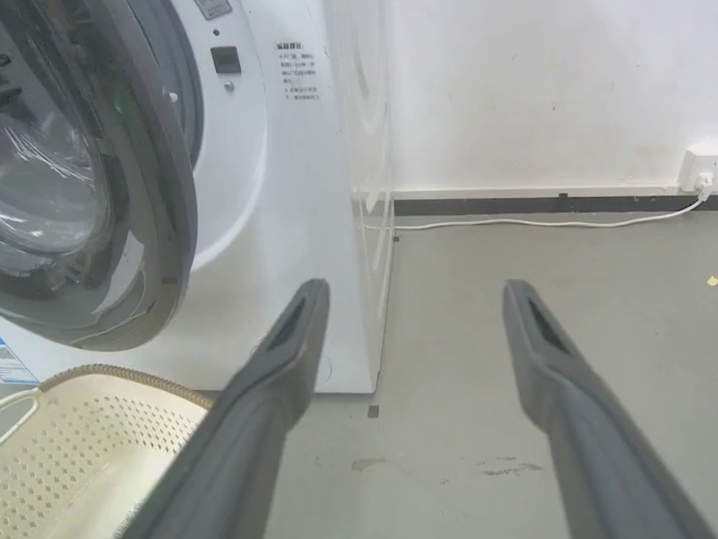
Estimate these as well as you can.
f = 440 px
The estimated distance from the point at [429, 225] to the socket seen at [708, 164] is 63.3 cm.
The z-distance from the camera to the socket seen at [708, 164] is 87.5 cm.
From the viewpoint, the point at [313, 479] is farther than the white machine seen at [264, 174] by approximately 14.8 cm.
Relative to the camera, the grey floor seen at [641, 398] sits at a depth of 61.4 cm.
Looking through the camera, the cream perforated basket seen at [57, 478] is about 59.1 cm away.
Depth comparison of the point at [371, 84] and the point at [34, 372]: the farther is the point at [34, 372].
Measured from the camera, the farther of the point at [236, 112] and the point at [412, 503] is the point at [412, 503].
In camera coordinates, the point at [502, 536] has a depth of 50.2 cm.
